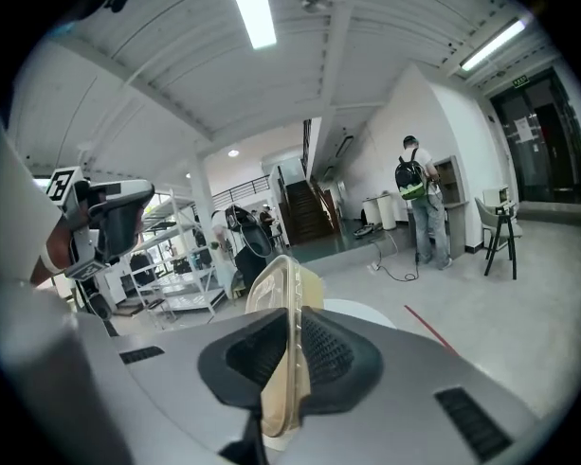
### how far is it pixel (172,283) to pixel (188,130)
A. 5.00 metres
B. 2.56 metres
B. 2.56 metres

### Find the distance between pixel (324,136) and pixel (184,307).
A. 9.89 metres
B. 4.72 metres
B. 4.72 metres

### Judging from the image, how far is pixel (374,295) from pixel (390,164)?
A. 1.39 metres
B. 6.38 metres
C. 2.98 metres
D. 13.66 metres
C. 2.98 metres

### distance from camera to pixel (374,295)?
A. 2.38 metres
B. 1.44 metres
B. 1.44 metres

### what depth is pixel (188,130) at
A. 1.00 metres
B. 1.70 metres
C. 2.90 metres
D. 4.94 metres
B. 1.70 metres

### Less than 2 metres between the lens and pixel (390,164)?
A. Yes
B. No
B. No

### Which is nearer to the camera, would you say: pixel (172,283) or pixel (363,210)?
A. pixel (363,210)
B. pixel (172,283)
B. pixel (172,283)

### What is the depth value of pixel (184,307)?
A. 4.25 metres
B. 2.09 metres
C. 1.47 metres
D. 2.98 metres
B. 2.09 metres

